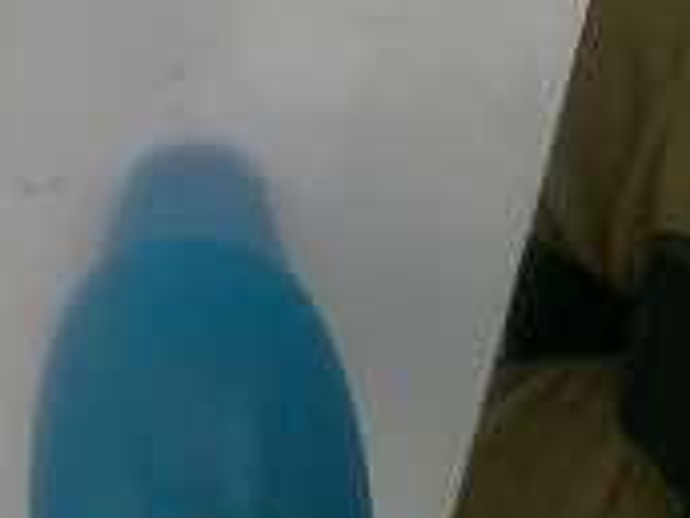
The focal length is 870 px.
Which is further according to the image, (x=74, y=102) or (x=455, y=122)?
(x=455, y=122)

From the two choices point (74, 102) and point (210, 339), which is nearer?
point (210, 339)

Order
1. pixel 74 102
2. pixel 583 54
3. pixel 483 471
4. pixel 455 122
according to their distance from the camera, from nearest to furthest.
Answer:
1. pixel 74 102
2. pixel 455 122
3. pixel 583 54
4. pixel 483 471

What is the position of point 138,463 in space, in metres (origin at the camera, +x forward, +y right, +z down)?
(0.116, -0.028, 0.028)

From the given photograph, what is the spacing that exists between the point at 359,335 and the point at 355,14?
0.338 ft

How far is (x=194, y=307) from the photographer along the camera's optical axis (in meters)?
0.126

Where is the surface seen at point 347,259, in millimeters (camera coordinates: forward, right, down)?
(288, -1, 0)

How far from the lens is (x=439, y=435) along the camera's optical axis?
308 mm

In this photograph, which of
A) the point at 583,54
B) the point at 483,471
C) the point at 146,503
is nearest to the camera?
the point at 146,503

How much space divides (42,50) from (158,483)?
0.597 feet

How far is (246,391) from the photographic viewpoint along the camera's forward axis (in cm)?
12.1

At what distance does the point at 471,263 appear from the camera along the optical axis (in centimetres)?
29.5

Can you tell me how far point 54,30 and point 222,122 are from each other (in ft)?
0.195

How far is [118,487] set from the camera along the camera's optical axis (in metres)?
0.115

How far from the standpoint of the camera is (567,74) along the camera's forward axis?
0.285m

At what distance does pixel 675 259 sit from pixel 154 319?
67mm

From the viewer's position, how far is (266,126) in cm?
27.2

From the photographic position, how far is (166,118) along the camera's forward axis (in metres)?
0.266

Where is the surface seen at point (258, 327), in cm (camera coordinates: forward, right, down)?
(12.7, -1.3, 1.0)

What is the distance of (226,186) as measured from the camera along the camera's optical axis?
10.08 inches

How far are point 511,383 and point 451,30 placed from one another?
299 millimetres

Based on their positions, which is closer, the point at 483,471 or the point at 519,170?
the point at 519,170

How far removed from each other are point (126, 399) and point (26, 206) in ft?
0.544
